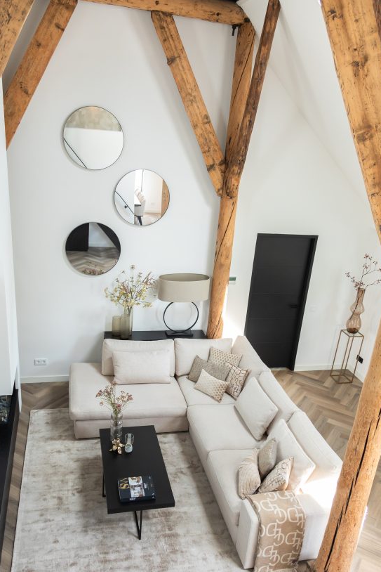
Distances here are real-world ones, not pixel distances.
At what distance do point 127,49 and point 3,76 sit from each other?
1306mm

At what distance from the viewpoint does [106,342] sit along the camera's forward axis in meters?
5.67

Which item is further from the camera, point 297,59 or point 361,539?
point 297,59

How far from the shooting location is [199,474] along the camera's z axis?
185 inches

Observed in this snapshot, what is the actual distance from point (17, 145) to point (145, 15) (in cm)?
192

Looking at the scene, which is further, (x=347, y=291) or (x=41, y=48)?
(x=347, y=291)

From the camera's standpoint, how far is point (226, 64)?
5.73m

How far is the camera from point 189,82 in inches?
216

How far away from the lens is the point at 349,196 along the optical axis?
6489 mm

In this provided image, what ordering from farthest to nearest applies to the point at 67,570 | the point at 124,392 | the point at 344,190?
1. the point at 344,190
2. the point at 124,392
3. the point at 67,570

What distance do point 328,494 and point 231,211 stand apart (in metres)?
3.38

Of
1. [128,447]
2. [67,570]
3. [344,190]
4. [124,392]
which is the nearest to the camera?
[67,570]

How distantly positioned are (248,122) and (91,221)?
6.82 ft

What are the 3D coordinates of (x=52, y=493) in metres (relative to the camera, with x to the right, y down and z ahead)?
(-1.23, 1.85, 4.30)

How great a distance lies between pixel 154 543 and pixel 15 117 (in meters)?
4.25

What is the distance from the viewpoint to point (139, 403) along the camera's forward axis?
16.9 feet

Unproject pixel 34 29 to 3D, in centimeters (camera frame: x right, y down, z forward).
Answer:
(-158, -257, 514)

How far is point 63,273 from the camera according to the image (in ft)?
19.2

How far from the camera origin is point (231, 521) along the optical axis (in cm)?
385

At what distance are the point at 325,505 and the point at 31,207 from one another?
425 centimetres

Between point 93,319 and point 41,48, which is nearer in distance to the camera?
point 41,48

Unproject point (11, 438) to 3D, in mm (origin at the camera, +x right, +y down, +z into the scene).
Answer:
(-1679, 1434, 4567)

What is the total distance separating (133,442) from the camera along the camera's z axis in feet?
14.9
